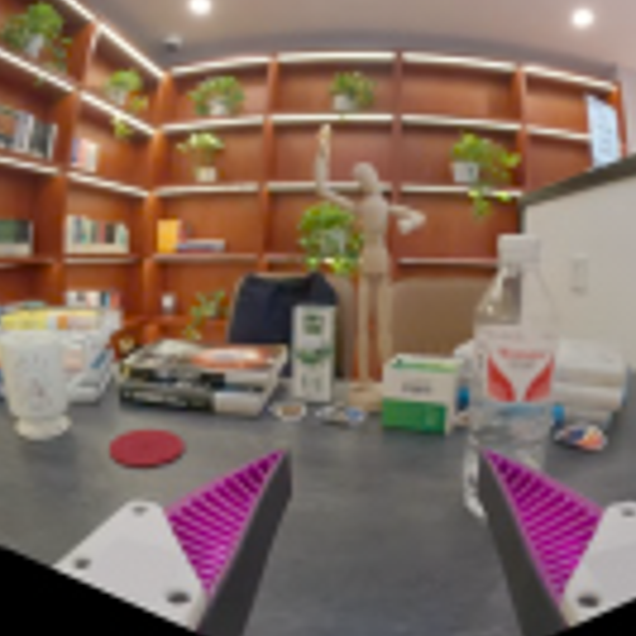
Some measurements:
Q1. What's the distance to the spot at pixel 437,270 from the camera position?
A1. about 2.48m

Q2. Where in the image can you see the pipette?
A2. not visible

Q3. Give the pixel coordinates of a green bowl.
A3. no green bowl visible

Q4. At which pixel can you see the cups, and how far away, in meters?
A4. 45,370, 0.39m

